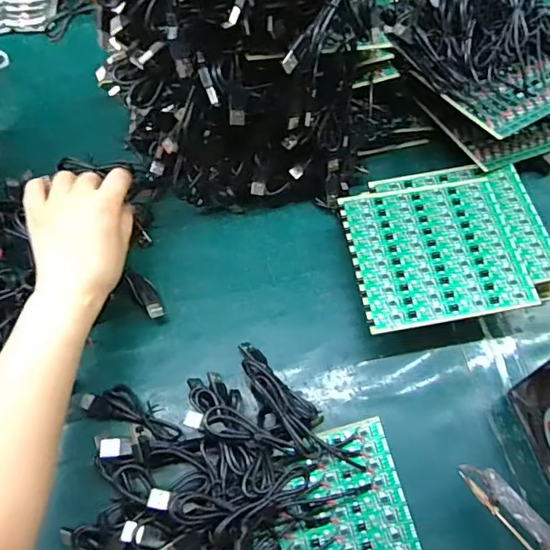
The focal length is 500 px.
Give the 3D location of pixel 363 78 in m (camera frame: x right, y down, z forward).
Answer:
(0.092, -0.204, 0.507)

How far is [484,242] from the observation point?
450mm

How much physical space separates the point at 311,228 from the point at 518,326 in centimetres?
22.8

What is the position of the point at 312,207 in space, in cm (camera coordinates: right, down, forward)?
(4.1, -7.3, 53.3)

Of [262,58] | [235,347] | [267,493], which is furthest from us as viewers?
[235,347]

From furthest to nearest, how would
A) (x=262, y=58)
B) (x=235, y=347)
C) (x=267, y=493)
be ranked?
(x=235, y=347) → (x=262, y=58) → (x=267, y=493)

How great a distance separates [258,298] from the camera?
0.488m

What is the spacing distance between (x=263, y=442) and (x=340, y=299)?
154mm

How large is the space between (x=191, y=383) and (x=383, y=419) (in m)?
0.169

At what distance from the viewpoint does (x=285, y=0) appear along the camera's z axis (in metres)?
0.395

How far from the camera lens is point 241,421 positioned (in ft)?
1.308

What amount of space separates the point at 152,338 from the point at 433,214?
29.1 centimetres

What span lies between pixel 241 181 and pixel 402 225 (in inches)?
6.83

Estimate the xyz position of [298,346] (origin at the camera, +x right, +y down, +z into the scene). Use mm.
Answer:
(23, 67, 465)

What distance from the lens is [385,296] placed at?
0.431m

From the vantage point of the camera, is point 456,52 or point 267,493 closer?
point 267,493

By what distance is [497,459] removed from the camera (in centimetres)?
40.4

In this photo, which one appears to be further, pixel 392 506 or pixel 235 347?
pixel 235 347

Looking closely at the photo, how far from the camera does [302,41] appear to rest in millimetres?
372

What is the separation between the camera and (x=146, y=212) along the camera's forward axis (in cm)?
53.3

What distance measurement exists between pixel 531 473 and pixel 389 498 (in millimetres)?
122

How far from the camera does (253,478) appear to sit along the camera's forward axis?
0.383 meters

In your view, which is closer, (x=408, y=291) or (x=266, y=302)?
(x=408, y=291)
